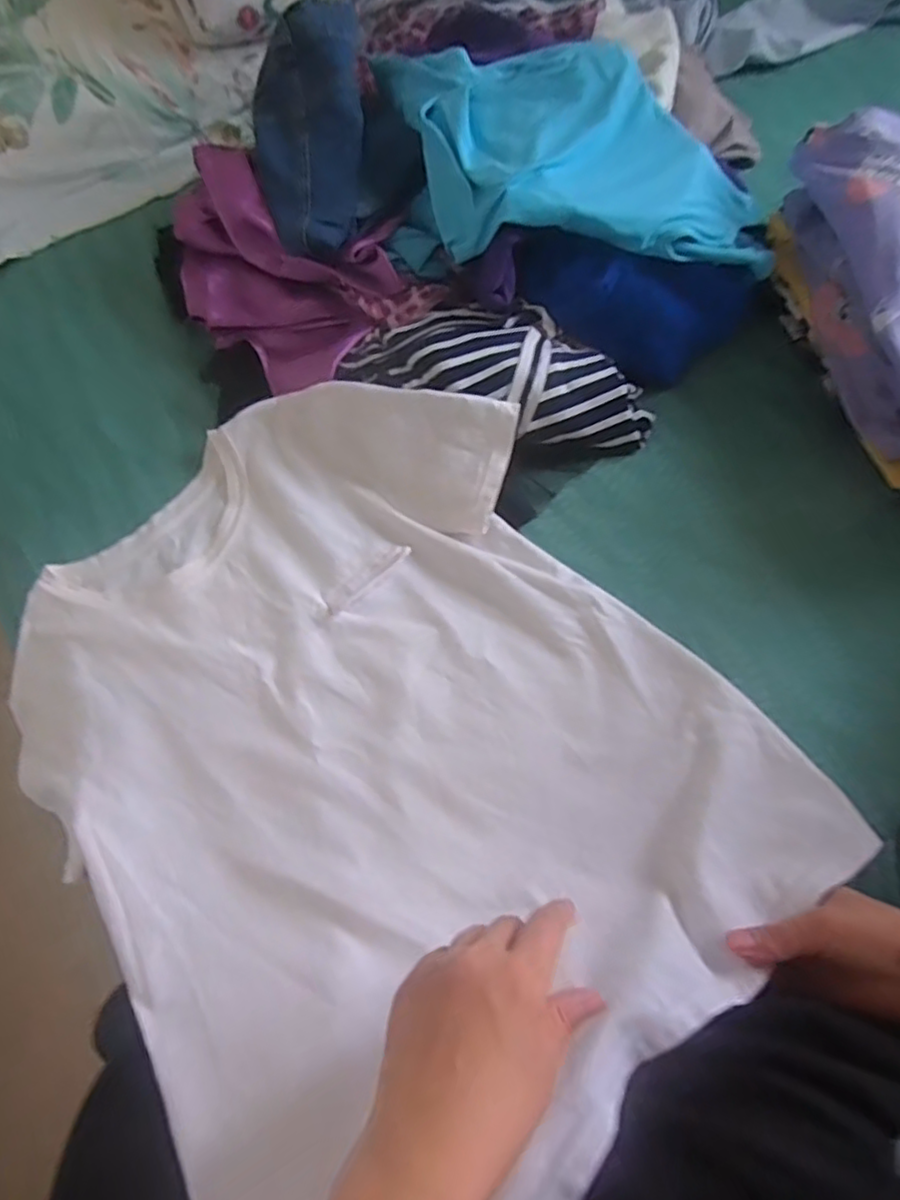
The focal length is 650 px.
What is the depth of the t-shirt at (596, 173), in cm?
58.5
